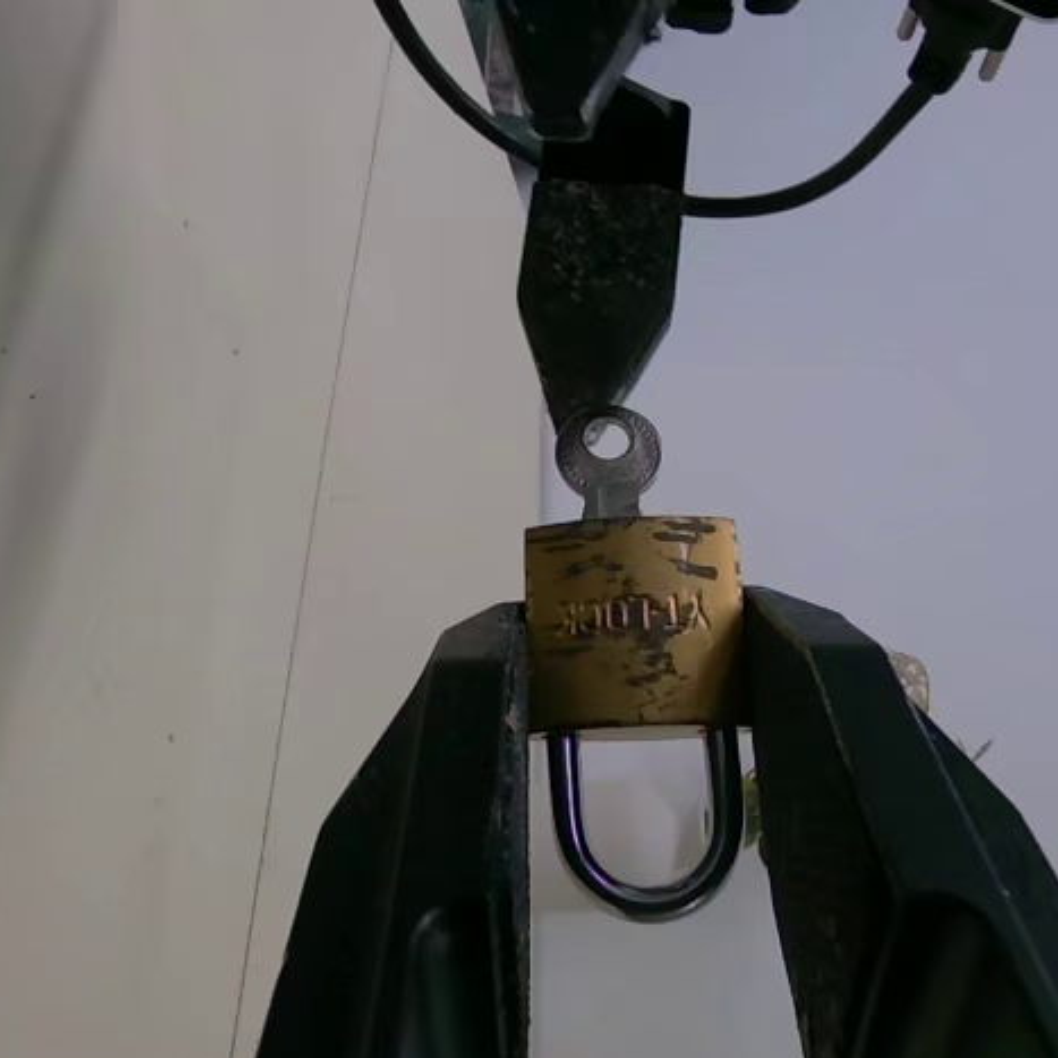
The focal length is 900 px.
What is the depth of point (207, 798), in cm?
27.3
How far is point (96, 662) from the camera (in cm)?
23.3
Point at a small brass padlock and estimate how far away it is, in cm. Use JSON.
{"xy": [630, 621], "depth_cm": 9.4}
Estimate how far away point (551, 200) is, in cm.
13.8
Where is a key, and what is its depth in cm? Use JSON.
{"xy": [608, 465], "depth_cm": 11.6}
